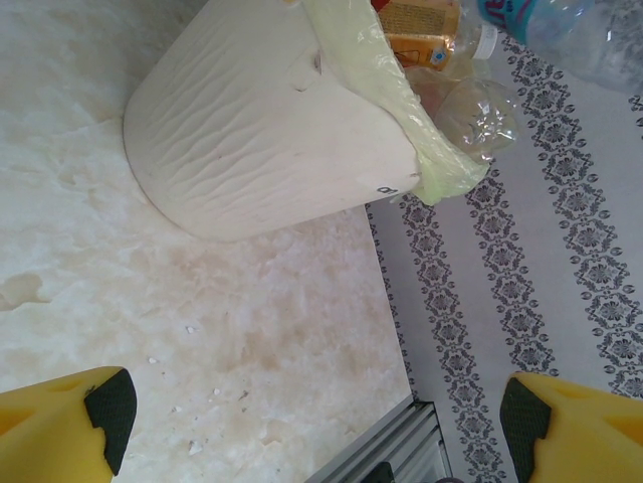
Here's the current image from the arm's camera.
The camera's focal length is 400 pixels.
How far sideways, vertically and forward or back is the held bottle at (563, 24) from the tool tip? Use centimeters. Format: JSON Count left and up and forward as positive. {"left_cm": -14.8, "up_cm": 8.8, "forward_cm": 20.4}
